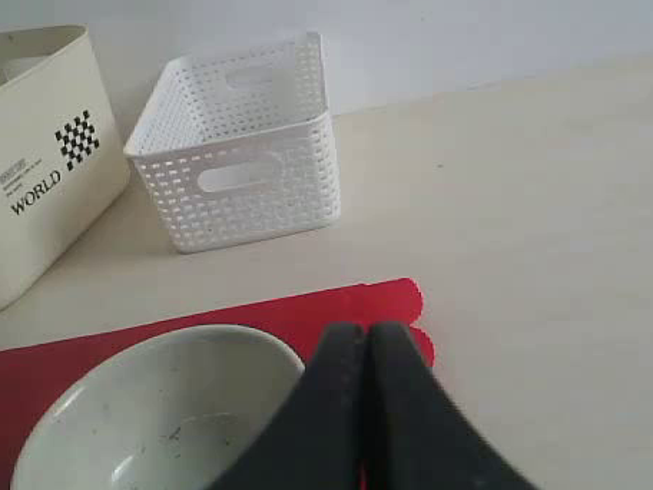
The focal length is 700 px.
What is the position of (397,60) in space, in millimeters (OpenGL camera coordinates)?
(68, 177, -665)

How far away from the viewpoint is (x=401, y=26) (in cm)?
64.6

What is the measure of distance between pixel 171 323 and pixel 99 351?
0.144 ft

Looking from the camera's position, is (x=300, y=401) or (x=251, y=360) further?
(x=251, y=360)

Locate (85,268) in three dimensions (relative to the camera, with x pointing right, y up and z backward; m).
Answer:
(-0.181, -0.017, -0.548)

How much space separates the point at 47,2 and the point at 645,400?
575mm

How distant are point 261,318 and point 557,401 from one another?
0.176 metres

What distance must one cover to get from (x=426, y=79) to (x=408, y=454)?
24.83 inches

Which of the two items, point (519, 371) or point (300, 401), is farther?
point (519, 371)

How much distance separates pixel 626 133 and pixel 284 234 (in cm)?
28.3

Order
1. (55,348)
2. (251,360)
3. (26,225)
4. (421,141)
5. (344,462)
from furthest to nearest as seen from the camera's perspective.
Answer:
1. (421,141)
2. (26,225)
3. (55,348)
4. (251,360)
5. (344,462)

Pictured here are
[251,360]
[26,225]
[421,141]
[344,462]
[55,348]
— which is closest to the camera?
[344,462]

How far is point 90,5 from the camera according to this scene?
24.95 inches

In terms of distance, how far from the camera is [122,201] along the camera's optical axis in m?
0.627

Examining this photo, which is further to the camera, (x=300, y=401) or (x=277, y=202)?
(x=277, y=202)

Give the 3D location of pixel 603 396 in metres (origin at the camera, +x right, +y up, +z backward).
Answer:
(0.135, -0.073, -0.348)

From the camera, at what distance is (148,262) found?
0.536 metres

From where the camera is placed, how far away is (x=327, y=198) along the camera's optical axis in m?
0.511

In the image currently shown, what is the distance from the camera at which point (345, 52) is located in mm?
660

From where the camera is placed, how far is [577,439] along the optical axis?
332 mm

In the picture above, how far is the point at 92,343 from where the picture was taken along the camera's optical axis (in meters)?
0.452

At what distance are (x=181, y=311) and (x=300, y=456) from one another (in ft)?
1.343

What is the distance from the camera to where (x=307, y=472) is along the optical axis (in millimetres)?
77
